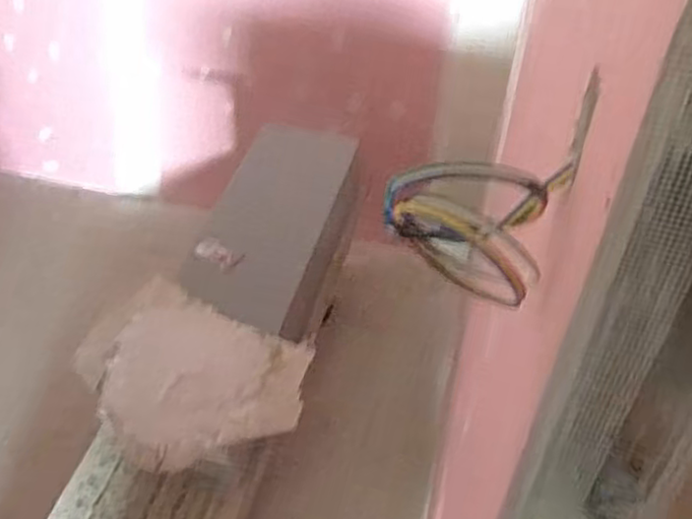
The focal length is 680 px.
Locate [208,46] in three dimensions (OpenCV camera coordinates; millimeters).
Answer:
(-487, -749, 2345)

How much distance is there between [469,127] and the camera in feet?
7.853

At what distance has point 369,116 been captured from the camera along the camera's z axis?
2.382m

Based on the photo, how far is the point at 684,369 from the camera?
0.392 m

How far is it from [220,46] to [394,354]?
1205mm

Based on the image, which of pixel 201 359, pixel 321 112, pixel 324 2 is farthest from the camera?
pixel 321 112

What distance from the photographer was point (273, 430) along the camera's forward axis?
149.9cm

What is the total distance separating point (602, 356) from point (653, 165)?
12.6cm

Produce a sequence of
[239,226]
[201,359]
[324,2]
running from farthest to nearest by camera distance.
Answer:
[324,2], [239,226], [201,359]

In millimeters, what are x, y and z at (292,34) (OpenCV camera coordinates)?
(-180, -756, 2246)

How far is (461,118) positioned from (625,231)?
2.116 metres

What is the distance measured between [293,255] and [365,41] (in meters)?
0.890

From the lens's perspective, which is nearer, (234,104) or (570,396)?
(570,396)

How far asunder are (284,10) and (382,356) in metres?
1.173

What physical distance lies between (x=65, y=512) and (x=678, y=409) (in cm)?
146.5

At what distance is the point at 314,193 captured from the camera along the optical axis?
5.985ft

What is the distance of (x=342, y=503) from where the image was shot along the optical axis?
1.937 m

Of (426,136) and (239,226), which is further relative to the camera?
(426,136)

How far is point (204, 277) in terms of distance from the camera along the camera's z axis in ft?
5.526

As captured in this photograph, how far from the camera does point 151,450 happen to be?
1429 mm

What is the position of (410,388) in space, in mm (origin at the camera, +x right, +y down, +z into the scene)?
(197, 393, 2122)

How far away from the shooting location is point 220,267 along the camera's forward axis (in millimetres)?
1717
